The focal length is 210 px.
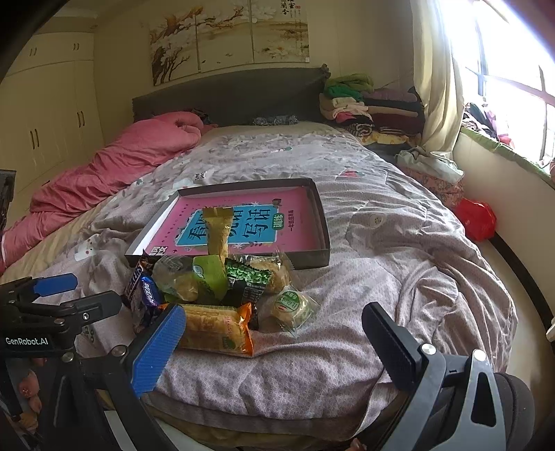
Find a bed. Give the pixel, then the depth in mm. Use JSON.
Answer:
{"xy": [399, 243], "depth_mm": 301}

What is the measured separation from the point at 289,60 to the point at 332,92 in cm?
75.2

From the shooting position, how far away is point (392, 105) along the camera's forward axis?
1.348 metres

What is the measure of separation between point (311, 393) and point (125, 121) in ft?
10.007

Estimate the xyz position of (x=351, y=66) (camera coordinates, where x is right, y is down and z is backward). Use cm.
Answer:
(80.3, -185.9, -156.6)

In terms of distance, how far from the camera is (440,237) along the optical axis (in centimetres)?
27.1

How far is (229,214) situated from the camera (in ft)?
0.738

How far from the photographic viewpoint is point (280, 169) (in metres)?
0.602

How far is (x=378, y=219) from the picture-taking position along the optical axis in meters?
0.314

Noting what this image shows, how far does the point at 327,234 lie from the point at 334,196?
0.171 metres

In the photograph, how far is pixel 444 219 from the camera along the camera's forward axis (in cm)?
31.3

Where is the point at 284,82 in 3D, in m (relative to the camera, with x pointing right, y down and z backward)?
(0.089, -1.583, -1.667)

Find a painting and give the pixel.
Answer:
[229,38]

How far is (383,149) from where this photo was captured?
4.684 feet

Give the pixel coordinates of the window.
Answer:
(513,83)

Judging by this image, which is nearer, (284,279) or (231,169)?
(284,279)

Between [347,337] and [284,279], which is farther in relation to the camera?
[284,279]

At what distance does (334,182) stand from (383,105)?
159.8 cm

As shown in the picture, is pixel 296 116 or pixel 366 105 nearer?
pixel 366 105

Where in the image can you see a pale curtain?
[437,87]

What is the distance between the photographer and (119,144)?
24.69 inches
